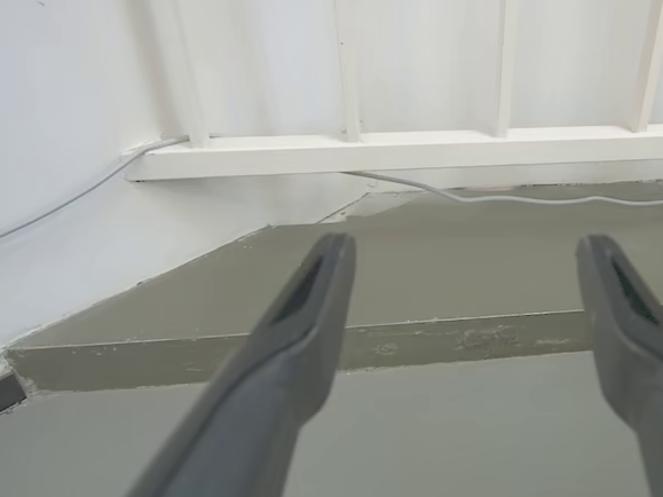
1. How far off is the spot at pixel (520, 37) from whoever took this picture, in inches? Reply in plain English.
From the viewpoint of this photo, the spot at pixel (520, 37) is 33.3 inches away.
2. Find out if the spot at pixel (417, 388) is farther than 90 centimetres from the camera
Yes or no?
no
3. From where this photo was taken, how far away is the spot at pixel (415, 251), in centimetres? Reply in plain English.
The range from the camera to the spot at pixel (415, 251) is 81.7 centimetres.
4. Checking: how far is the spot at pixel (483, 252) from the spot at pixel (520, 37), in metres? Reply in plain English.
As the crow flies, the spot at pixel (483, 252) to the spot at pixel (520, 37) is 0.359 metres.
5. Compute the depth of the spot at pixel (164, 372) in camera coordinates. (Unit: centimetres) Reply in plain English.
Along the camera's viewing axis, the spot at pixel (164, 372) is 74.6 centimetres out.
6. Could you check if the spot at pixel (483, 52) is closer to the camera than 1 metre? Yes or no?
yes
